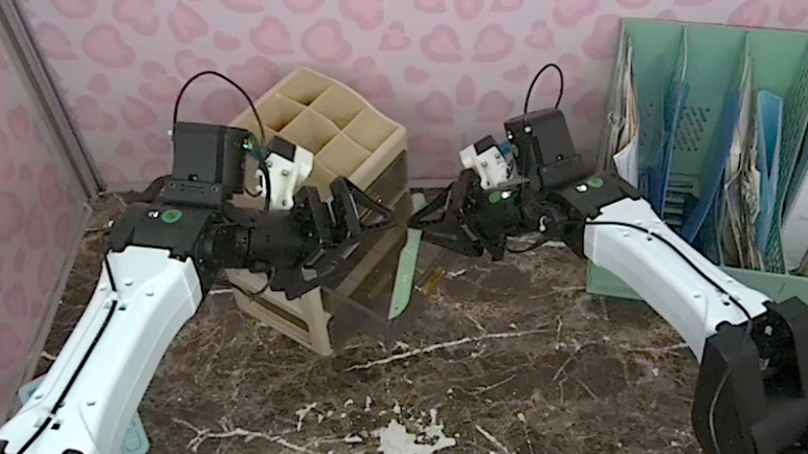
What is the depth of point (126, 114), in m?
1.183
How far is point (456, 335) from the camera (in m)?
1.055
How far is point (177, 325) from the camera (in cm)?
58.0
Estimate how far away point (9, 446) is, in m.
0.462
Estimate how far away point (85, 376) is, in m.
0.499
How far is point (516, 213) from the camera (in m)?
0.848
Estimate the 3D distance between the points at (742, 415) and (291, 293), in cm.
43.6
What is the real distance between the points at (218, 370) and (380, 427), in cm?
23.3
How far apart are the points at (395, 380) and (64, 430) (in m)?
0.578
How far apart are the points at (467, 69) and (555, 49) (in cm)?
12.6
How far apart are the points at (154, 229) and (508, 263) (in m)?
0.634
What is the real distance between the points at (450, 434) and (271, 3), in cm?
60.6
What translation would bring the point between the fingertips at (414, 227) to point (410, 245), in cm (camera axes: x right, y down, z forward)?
-0.5, 2.2, -0.8
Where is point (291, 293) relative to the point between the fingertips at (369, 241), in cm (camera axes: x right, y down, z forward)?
-7.8, 5.4, -2.1
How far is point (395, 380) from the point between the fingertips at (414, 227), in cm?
21.0
